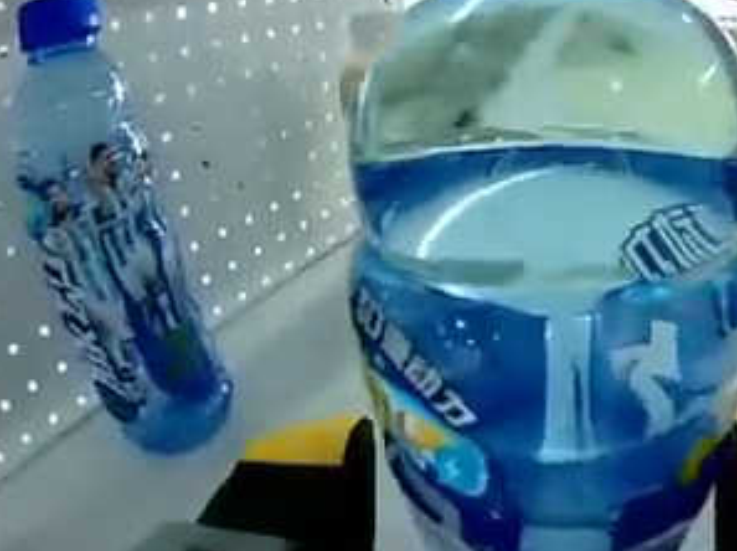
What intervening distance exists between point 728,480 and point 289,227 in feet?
1.204

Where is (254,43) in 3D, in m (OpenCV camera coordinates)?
(-0.089, -0.154, 0.339)

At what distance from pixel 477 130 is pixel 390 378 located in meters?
0.036

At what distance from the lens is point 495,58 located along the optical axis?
2.16 inches

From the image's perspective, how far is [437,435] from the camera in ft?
0.229

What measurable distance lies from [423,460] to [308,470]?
3.2 centimetres

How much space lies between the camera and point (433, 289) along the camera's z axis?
0.064 meters

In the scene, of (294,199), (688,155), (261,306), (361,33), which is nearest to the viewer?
(688,155)

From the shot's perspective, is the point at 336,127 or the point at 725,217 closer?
the point at 725,217

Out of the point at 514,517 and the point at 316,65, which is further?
the point at 316,65

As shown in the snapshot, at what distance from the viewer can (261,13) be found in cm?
33.4

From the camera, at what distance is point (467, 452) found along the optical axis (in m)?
0.068

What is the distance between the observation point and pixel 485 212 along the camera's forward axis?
0.193 feet

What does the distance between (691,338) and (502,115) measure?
3.6cm

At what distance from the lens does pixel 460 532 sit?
7.9cm

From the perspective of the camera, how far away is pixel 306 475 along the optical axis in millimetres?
96

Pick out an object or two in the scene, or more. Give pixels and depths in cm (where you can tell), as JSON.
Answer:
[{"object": "desk", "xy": [78, 497]}, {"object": "bottle", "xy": [547, 361], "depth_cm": 5.8}]

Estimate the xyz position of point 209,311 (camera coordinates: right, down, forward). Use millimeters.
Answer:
(-115, 29, 364)
